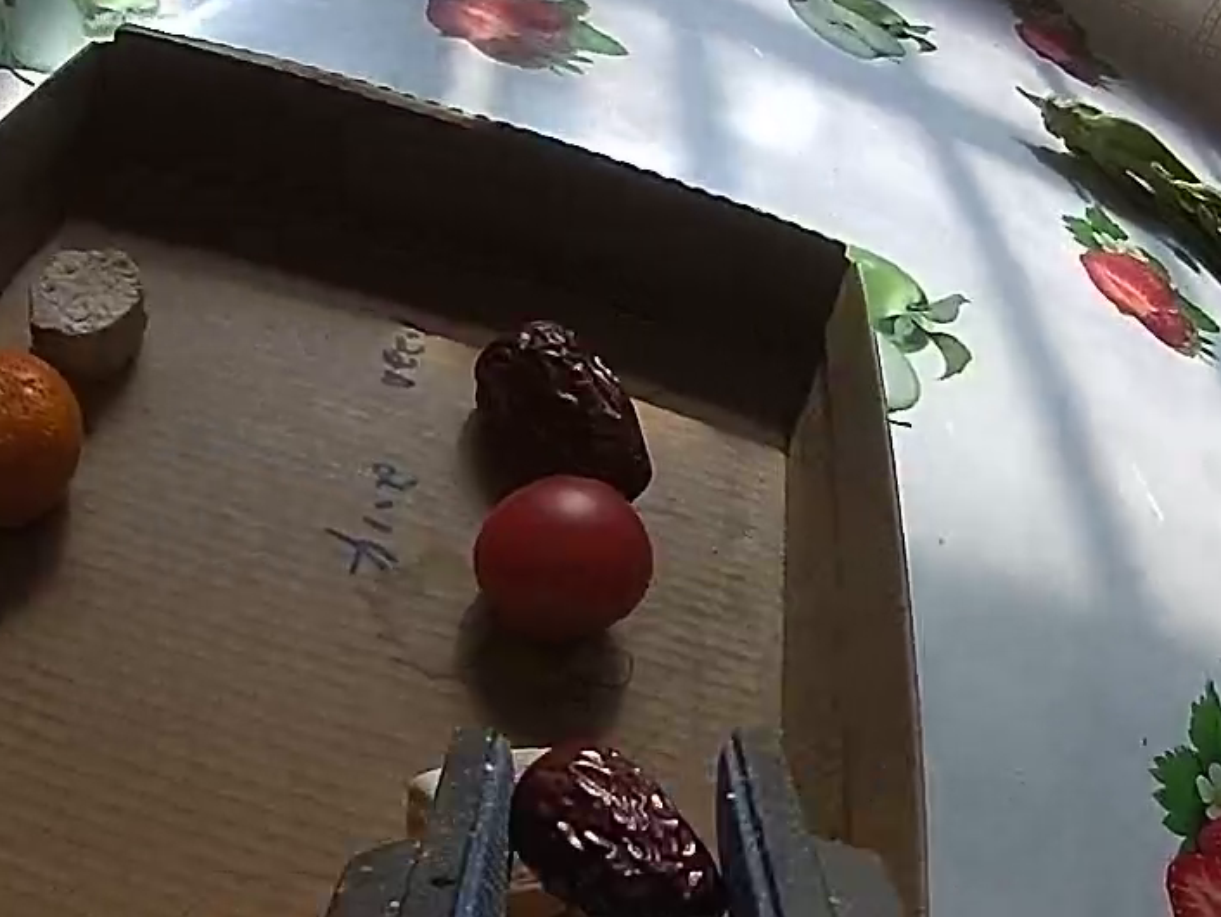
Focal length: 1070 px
From the camera's view, to reach the mandarin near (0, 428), which way must the tomato near (568, 544) travel horizontally?
(A) left (B) right

A

Taking the cardboard tray near (184, 692) as the reference point, is the tomato near (568, 544) to the right or to the left in the picture?
(A) left (B) right

B

To get the cardboard tray near (184, 692) onto the tomato near (568, 544), is the required image direction down or up?
(A) down (B) up

B

To reach the mandarin in this image, which way should the cardboard tray near (184, 692) go vertically?
(A) up (B) down

A

Can you confirm whether the tomato near (568, 544) is narrower than 20 millimetres?
(A) Yes (B) No

B

